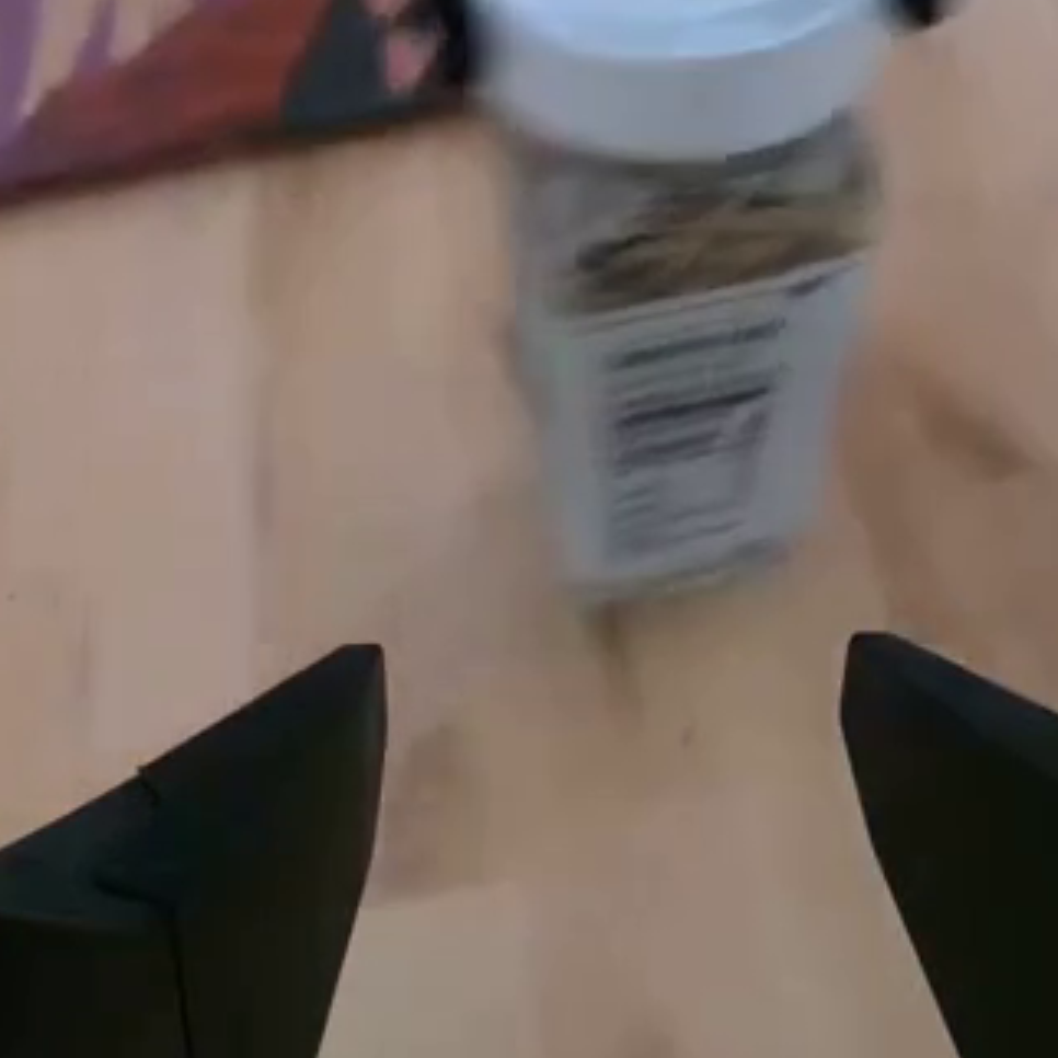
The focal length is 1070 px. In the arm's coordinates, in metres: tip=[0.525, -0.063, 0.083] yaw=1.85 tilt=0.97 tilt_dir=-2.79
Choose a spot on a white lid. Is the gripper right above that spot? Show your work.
White lid: at (688, 34)
Going straight down, the gripper lands at: (647, 906)
Offset right in the picture ≈ 0.011 m
Offset up in the picture ≈ 0.049 m
Picture right, in the arm's axes = (cos(yaw), sin(yaw)) = (cos(1.85), sin(1.85)) = (-0.276, 0.961)
Picture up, in the arm's axes = (-sin(yaw), cos(yaw)) = (-0.961, -0.276)
Move = offset right × picture right + offset up × picture up = 0.011 × (-0.276, 0.961) + 0.049 × (-0.961, -0.276) = (-0.050, -0.003) m
Target = tip + move = (0.525, -0.063) + (-0.050, -0.003) = (0.475, -0.066) m
Distance to move = √((-0.050)² + (-0.003)²) = 0.050 m
Lined up (within 0.02 m)? 0.050 ≥ 0.02, so no
